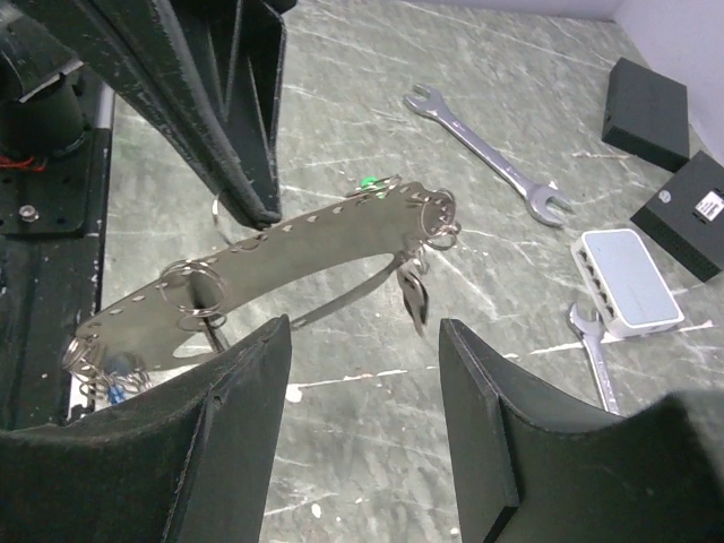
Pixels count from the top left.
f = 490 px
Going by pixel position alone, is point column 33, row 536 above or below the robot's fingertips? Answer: below
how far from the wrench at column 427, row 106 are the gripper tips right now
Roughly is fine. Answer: 45 cm
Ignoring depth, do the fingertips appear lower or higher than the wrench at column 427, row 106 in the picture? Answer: lower
